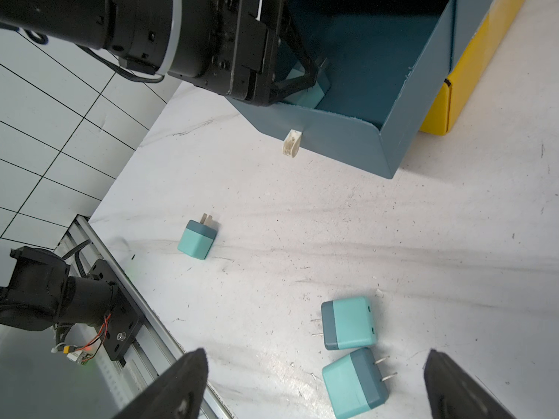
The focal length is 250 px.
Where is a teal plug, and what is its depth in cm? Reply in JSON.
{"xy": [199, 234], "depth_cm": 36.0}
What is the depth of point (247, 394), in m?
0.274
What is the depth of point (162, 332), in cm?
35.8
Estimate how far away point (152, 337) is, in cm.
36.2
